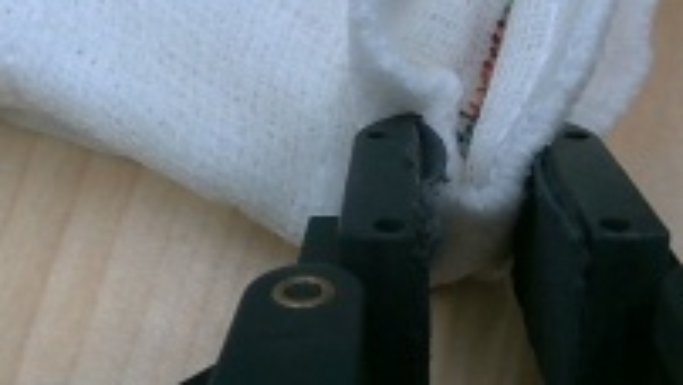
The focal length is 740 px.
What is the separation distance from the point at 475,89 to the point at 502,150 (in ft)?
0.038

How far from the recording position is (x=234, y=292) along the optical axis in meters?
0.120

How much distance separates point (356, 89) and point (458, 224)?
0.023 meters

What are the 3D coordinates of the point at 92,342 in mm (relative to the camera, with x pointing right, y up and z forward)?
(-39, -24, 122)

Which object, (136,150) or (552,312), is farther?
(136,150)

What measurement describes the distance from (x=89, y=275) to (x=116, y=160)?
2.1cm

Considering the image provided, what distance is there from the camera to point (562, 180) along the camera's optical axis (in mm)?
84

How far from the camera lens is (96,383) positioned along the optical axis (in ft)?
0.390

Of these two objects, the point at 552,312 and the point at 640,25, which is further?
the point at 640,25

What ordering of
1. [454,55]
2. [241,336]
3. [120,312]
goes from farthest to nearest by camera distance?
[120,312] → [454,55] → [241,336]

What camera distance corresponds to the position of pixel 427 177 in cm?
9.4

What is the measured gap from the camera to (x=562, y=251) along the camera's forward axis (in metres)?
0.079

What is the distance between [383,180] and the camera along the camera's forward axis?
0.085 metres

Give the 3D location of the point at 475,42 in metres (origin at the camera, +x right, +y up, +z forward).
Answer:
(0.019, 0.021, 0.102)

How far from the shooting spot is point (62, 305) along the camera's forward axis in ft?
0.411

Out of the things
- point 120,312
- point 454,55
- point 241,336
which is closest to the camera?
point 241,336

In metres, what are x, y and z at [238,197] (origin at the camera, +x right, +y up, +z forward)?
(-0.015, -0.001, 0.108)

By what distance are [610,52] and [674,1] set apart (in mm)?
29

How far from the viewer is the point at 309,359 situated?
0.063 meters

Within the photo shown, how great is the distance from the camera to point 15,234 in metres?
0.133

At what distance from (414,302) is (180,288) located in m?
0.057

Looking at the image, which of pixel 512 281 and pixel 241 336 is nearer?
pixel 241 336
